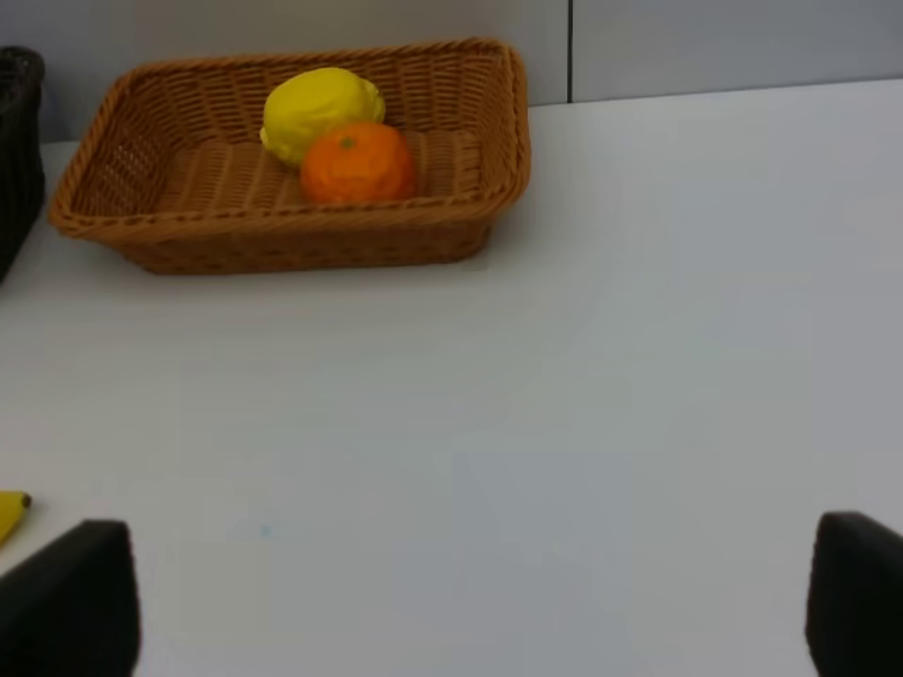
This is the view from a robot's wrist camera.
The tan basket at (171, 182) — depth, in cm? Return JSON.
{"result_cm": 63.4}
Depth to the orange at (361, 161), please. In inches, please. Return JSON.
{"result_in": 20.9}
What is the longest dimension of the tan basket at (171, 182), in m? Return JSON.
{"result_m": 0.297}
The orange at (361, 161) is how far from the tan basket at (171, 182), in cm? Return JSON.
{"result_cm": 18.4}
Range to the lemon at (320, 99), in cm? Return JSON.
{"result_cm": 56.8}
